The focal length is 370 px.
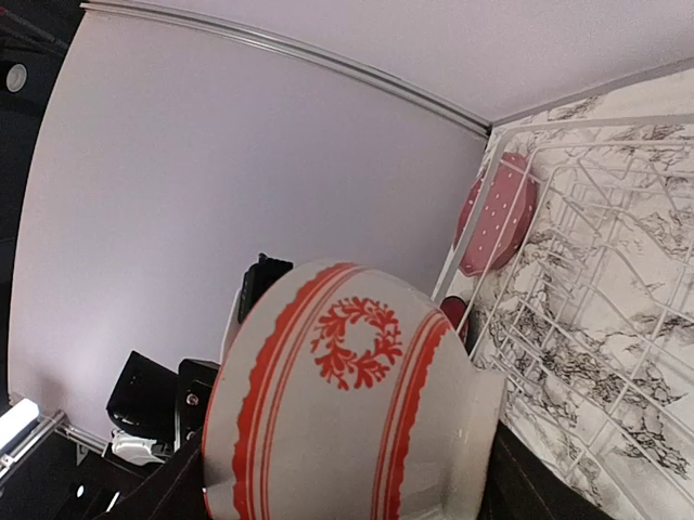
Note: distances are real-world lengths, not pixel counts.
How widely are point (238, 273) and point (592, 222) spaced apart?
61.0cm

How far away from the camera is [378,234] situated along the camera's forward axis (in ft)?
2.390

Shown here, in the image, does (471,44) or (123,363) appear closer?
(471,44)

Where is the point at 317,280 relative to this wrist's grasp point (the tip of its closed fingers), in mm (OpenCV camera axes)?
(-6, -46, 2)

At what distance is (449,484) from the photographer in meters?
0.076

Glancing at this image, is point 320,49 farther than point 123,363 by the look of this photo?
No

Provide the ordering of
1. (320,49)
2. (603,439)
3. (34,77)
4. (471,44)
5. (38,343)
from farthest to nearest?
(34,77), (38,343), (320,49), (471,44), (603,439)

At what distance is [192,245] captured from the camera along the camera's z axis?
703 millimetres

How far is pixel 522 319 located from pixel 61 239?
882 millimetres

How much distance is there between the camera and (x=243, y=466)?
0.236 ft

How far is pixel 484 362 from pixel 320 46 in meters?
0.614

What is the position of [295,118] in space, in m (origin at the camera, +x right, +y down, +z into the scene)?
(-0.082, -0.267, 0.684)

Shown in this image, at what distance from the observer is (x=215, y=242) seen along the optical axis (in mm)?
706

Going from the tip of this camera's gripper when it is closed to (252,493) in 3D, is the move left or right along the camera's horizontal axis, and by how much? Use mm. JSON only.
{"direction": "left", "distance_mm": 20}

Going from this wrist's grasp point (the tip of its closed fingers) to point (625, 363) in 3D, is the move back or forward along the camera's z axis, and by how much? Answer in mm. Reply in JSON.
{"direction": "forward", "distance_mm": 135}

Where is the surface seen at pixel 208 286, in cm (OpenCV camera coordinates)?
(-25.9, 5.9, 71.7)

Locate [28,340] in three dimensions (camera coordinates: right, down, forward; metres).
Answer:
(-0.777, 0.210, 0.698)

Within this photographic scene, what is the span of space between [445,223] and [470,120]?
219 mm

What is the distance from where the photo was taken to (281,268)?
25.8cm

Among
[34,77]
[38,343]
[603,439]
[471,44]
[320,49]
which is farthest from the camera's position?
[34,77]

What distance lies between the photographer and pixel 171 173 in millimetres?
679

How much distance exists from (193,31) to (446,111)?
1.792ft

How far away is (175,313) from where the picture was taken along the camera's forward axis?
720 millimetres

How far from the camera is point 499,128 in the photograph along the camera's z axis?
1.999 ft

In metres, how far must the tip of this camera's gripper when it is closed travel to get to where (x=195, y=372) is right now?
0.125

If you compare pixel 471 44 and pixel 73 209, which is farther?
pixel 73 209

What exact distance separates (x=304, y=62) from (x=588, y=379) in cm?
69.8
